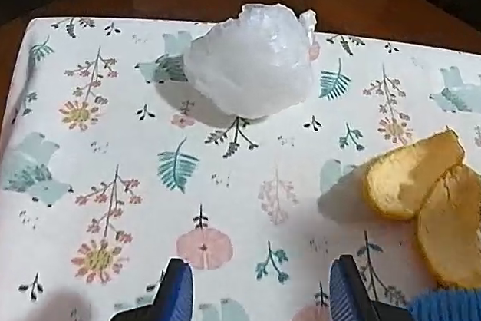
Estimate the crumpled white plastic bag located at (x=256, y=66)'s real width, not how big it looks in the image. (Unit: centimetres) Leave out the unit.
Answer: 6.5
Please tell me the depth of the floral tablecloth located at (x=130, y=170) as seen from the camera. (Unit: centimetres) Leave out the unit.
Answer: 21.3
